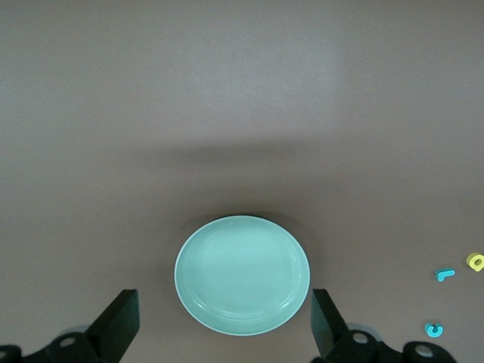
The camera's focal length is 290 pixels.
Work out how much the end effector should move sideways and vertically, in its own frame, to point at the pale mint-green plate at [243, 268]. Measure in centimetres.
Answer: right by 0.8 / down by 8.9
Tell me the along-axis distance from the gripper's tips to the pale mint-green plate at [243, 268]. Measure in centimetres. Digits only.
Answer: 27.5
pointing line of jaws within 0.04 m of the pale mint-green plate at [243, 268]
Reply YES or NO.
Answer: NO
